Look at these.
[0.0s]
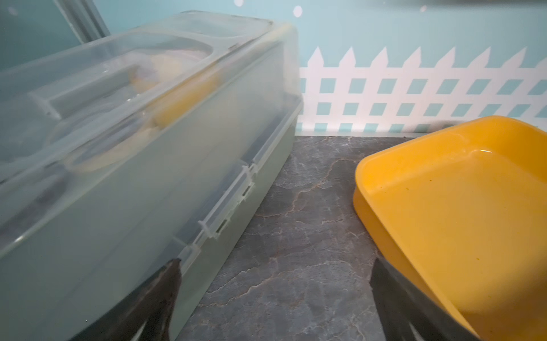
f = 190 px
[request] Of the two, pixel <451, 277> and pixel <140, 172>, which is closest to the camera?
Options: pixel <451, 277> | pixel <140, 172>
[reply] pixel <140, 172>
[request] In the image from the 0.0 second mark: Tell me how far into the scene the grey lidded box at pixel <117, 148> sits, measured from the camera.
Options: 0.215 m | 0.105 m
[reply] 0.105 m
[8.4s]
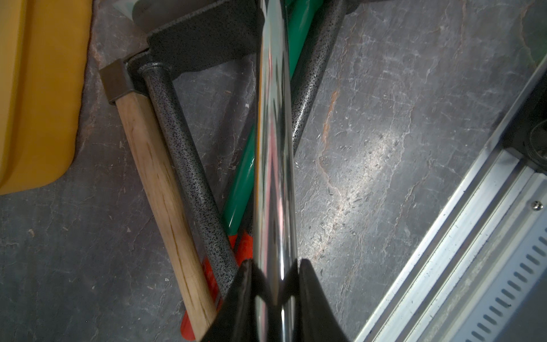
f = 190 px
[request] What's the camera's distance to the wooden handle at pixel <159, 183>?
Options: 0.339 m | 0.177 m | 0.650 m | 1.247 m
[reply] 0.177 m
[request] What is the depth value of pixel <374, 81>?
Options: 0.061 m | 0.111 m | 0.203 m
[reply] 0.203 m
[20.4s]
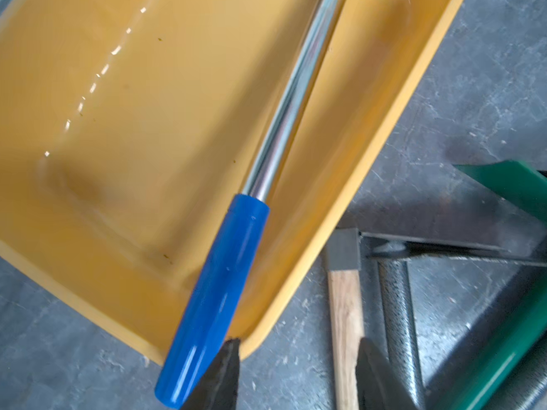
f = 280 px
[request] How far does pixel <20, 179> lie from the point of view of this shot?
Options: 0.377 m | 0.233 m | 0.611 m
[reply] 0.233 m
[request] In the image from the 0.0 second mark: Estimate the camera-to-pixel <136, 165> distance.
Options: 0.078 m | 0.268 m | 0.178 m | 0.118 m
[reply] 0.118 m
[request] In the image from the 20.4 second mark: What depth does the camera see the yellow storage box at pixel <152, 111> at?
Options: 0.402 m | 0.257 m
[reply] 0.257 m
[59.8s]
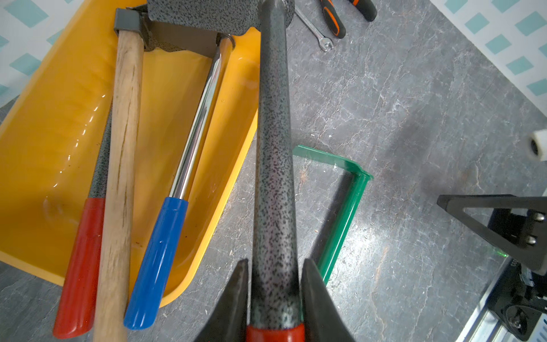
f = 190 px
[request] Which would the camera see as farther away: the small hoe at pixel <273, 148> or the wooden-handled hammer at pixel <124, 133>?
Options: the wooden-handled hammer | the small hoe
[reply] the wooden-handled hammer
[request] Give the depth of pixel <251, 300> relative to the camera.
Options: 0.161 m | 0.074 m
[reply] 0.074 m
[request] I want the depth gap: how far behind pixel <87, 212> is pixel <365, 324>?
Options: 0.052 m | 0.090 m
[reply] 0.090 m
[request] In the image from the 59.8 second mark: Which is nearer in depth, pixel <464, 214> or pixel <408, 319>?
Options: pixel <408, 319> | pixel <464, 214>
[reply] pixel <464, 214>
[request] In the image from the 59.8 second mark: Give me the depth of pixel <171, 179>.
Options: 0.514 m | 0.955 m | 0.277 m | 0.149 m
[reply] 0.277 m
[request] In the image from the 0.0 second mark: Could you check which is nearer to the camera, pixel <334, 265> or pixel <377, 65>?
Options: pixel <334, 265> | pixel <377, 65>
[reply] pixel <334, 265>
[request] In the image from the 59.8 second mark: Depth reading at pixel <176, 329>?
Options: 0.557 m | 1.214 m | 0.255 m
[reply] 0.255 m
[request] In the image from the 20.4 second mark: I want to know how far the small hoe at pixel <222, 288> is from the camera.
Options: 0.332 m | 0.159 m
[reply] 0.159 m
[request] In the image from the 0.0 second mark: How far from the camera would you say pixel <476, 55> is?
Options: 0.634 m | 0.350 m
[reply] 0.350 m
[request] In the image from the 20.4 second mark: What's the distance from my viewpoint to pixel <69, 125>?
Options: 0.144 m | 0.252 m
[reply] 0.252 m
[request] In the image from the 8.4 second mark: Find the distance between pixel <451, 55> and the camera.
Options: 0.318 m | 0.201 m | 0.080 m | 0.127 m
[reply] 0.201 m
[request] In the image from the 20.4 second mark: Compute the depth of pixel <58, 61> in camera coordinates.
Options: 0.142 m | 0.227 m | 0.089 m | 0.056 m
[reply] 0.227 m
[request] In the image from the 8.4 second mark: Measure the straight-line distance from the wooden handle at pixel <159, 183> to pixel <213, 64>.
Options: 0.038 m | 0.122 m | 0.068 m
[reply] 0.122 m
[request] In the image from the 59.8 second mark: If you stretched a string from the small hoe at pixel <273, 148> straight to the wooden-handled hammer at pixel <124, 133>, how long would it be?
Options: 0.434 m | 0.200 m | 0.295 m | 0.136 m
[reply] 0.200 m
